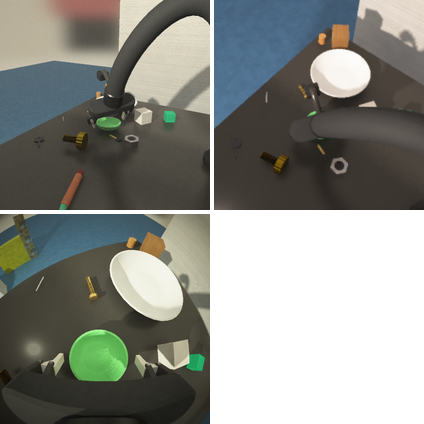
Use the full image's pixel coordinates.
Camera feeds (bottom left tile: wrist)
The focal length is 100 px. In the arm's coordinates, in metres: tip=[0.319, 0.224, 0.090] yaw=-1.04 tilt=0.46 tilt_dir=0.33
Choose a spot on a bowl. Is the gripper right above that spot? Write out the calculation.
Bowl: pixel (98, 356)
Going straight down, the gripper lands at: (98, 358)
Gap right in the image ≈ 0.001 m
Gap up in the image ≈ 0.003 m
Image right, in the arm's axes = (cos(yaw), sin(yaw)) = (cos(-1.04), sin(-1.04)) = (0.506, -0.862)
Image up, in the arm's axes = (-sin(yaw), cos(yaw)) = (0.862, 0.506)
Move = gap right · image right + gap up · image up = 0.001 · (0.506, -0.862) + 0.003 · (0.862, 0.506) = (0.003, 0.001) m
Goal = tip + move = (0.319, 0.224) + (0.003, 0.001) = (0.322, 0.225) m
Distance to move = √(0.003² + 0.001²) = 0.003 m
Lined up (within 0.02 m)? 0.003 < 0.02, so yes
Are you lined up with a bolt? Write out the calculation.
Bolt: pixel (92, 295)
Going straight down, the gripper lands at: (98, 358)
Gap right in the image ≈ -0.013 m
Gap up in the image ≈ 0.100 m
Image right, in the arm's axes = (cos(yaw), sin(yaw)) = (cos(-1.04), sin(-1.04)) = (0.506, -0.862)
Image up, in the arm's axes = (-sin(yaw), cos(yaw)) = (0.862, 0.506)
Move = gap right · image right + gap up · image up = -0.013 · (0.506, -0.862) + 0.100 · (0.862, 0.506) = (0.080, 0.062) m
Goal = tip + move = (0.319, 0.224) + (0.080, 0.062) = (0.399, 0.286) m
Distance to move = √(0.080² + 0.062²) = 0.101 m
Lined up (within 0.02 m)? 0.101 ≥ 0.02, so no
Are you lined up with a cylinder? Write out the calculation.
Cylinder: pixel (131, 242)
Going straight down, the gripper lands at: (98, 358)
Gap right in the image ≈ 0.081 m
Gap up in the image ≈ 0.283 m
Image right, in the arm's axes = (cos(yaw), sin(yaw)) = (cos(-1.04), sin(-1.04)) = (0.506, -0.862)
Image up, in the arm's axes = (-sin(yaw), cos(yaw)) = (0.862, 0.506)
Move = gap right · image right + gap up · image up = 0.081 · (0.506, -0.862) + 0.283 · (0.862, 0.506) = (0.285, 0.073) m
Goal = tip + move = (0.319, 0.224) + (0.285, 0.073) = (0.604, 0.297) m
Distance to move = √(0.285² + 0.073²) = 0.294 m
Lined up (within 0.02 m)? 0.294 ≥ 0.02, so no
